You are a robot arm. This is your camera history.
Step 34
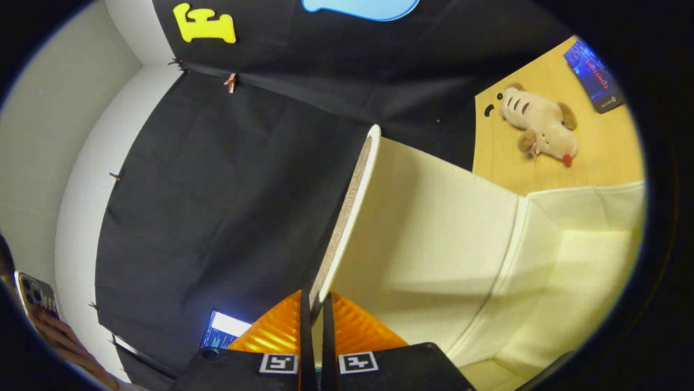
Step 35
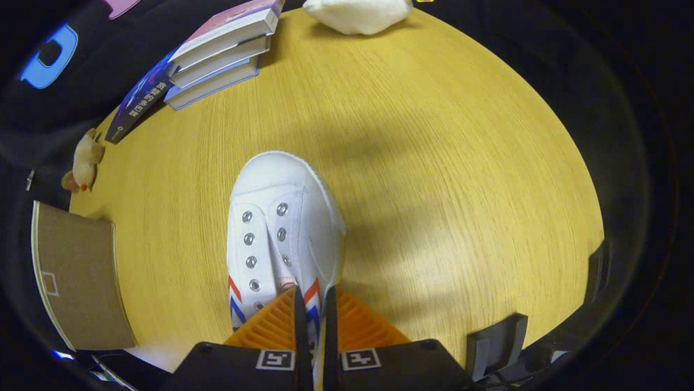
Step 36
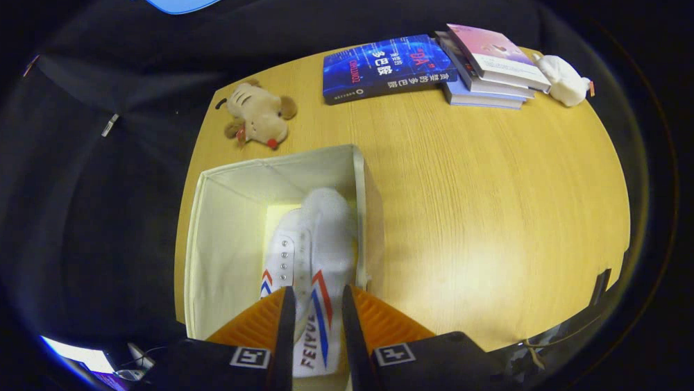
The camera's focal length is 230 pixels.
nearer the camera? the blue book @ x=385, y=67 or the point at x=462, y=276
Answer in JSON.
{"estimate": "point at x=462, y=276"}
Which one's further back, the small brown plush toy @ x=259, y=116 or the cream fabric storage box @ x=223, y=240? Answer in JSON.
{"estimate": "small brown plush toy"}
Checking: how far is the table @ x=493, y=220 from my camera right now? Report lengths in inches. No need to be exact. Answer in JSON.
{"estimate_in": 12}
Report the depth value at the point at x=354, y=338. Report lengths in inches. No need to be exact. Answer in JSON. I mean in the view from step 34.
{"estimate_in": 3}
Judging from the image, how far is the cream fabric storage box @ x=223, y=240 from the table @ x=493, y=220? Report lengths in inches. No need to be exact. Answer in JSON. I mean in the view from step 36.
{"estimate_in": 15}
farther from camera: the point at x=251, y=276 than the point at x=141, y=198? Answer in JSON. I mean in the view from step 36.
{"estimate": false}
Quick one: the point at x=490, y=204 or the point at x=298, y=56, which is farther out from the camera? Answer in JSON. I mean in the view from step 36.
{"estimate": "point at x=298, y=56"}
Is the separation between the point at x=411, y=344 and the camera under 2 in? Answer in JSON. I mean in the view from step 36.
{"estimate": false}
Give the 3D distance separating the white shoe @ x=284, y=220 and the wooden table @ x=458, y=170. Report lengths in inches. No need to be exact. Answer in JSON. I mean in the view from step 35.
{"estimate_in": 6}
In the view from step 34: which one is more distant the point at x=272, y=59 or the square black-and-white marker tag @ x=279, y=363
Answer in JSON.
{"estimate": "point at x=272, y=59"}
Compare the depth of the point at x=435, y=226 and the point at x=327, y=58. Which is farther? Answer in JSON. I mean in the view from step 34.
{"estimate": "point at x=327, y=58"}
